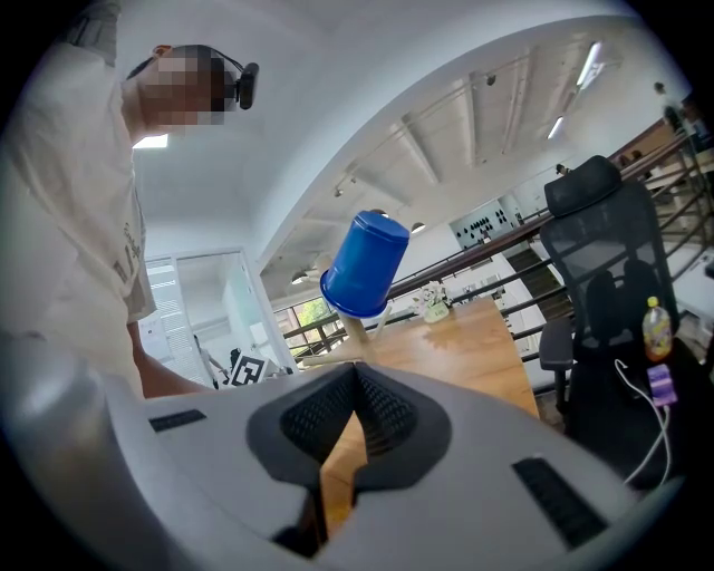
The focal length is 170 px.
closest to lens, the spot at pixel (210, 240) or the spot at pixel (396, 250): The spot at pixel (396, 250).
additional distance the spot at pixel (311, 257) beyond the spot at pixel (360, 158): 319 centimeters.
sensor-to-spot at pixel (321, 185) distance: 150 centimeters.
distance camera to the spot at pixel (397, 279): 709 centimeters.
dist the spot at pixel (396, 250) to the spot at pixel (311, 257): 632 centimeters.
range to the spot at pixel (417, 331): 75 centimeters.
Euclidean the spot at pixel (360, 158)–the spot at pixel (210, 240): 301 centimeters.
